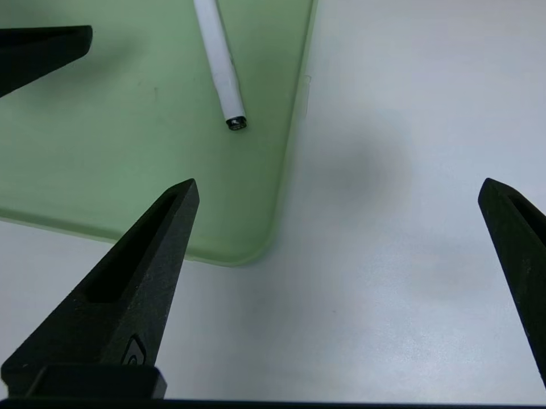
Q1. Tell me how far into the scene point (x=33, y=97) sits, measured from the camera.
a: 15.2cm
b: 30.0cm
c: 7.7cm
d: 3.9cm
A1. b: 30.0cm

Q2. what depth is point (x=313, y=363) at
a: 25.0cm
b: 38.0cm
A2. a: 25.0cm

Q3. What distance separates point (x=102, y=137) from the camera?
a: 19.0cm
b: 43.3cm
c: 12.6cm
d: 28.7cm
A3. d: 28.7cm

